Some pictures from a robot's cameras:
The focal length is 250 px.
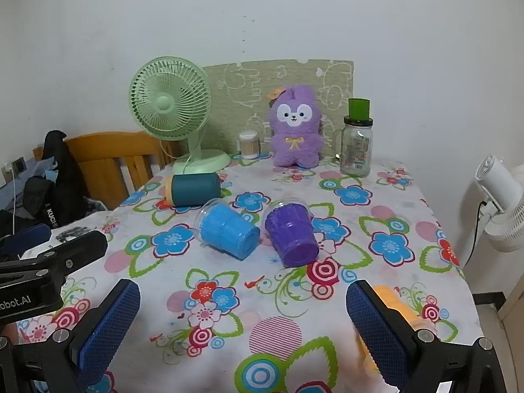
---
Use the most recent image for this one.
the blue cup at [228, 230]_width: 64 mm
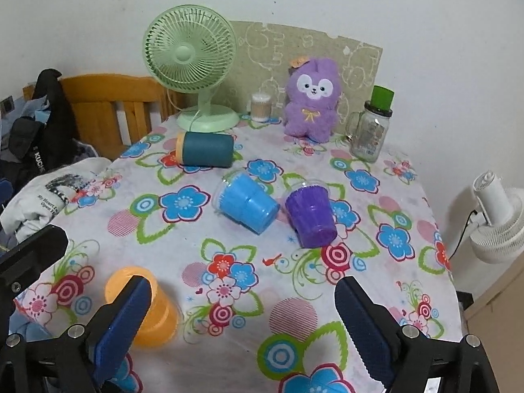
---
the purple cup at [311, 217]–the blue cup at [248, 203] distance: 88 mm
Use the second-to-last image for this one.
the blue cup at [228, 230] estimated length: 92 mm
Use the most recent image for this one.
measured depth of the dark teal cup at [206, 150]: 466 mm
